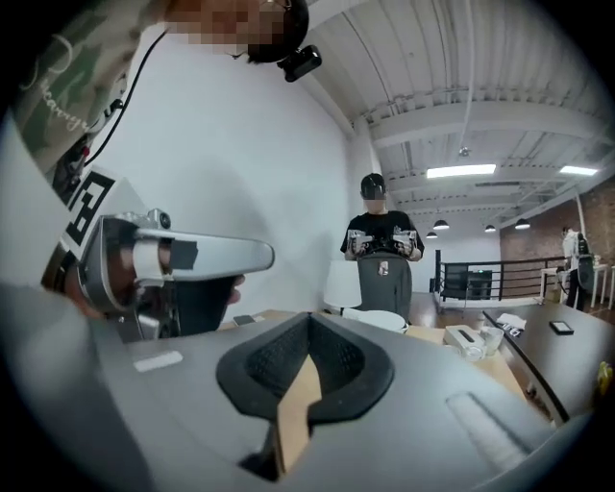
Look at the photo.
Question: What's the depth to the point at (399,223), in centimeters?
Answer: 83.3 cm

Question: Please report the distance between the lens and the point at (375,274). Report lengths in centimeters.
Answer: 65.0 cm

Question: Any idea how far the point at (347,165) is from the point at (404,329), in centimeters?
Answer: 155.8 cm

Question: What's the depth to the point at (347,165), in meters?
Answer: 1.429 m

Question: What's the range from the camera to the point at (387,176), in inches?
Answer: 113.5 in

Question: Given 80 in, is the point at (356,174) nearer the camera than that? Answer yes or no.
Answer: Yes

